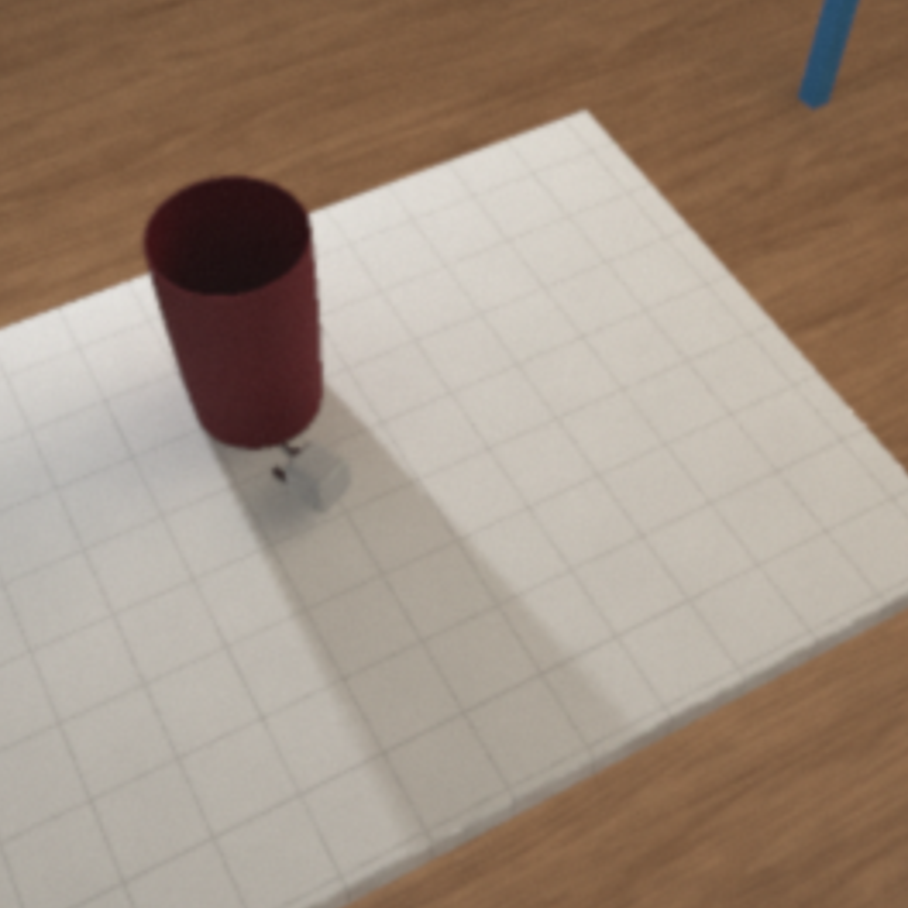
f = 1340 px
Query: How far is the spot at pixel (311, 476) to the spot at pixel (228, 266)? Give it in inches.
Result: roughly 7 inches
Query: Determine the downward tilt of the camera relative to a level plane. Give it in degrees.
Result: roughly 55°
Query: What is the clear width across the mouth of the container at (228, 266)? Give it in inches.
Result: roughly 4 inches
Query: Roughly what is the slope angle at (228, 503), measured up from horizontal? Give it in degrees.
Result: roughly 0°
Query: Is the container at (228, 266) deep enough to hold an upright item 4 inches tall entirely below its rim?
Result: yes
